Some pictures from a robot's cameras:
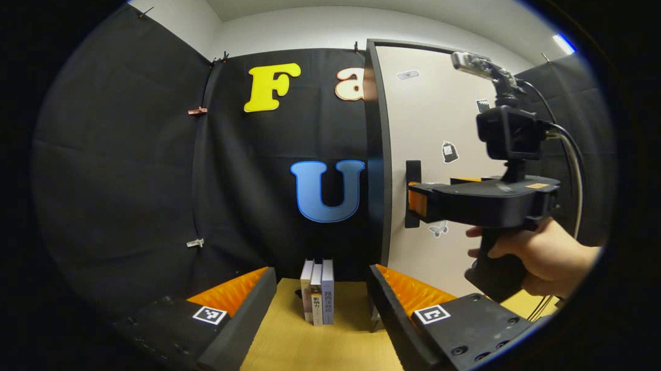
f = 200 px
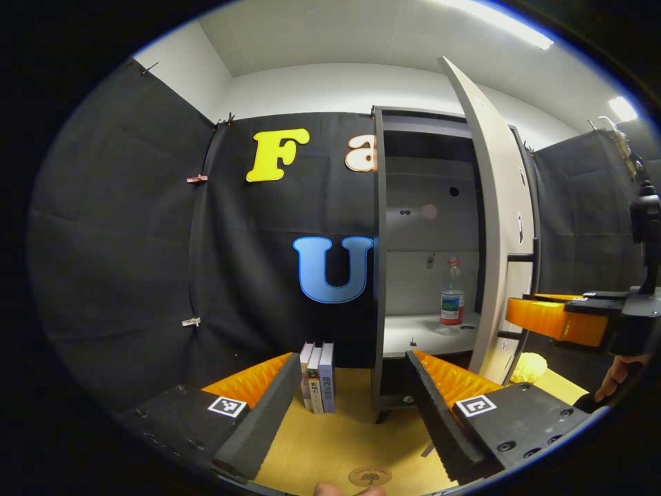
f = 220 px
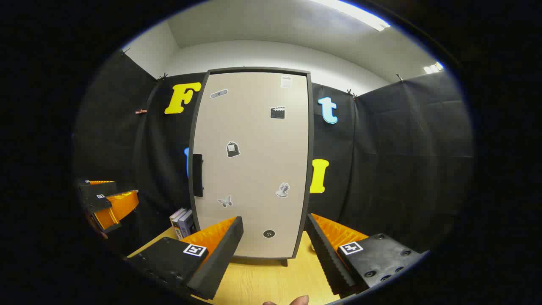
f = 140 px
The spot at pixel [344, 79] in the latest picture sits 111.0 centimeters from the camera.
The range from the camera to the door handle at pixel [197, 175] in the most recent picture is 35.9 centimeters.
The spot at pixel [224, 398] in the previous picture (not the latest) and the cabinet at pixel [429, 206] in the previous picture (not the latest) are 76.5 centimeters apart.
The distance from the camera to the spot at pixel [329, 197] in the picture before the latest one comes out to 89.7 centimeters.
